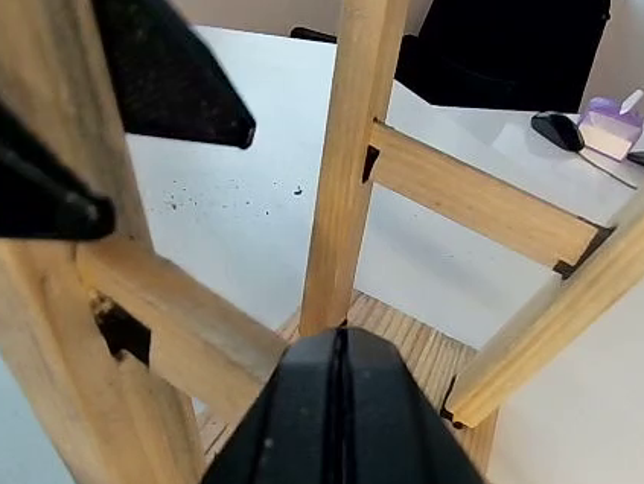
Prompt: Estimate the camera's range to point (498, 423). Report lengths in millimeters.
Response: Roughly 266 millimeters.

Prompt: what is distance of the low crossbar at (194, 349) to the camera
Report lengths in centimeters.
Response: I'd say 10.1 centimeters.

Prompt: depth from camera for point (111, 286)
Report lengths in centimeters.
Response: The camera is 10.5 centimeters from point (111, 286).

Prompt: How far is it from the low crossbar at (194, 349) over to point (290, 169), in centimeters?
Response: The distance is about 38.2 centimeters.

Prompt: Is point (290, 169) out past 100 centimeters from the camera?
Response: No

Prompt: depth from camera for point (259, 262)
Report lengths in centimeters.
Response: The depth is 34.3 centimeters.

